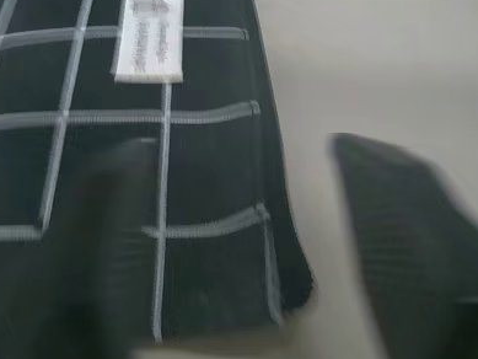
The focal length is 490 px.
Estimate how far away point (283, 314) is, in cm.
12.3
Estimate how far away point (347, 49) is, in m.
0.198
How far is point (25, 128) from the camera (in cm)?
15.2
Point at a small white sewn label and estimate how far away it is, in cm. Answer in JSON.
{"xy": [148, 47], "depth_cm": 17.1}
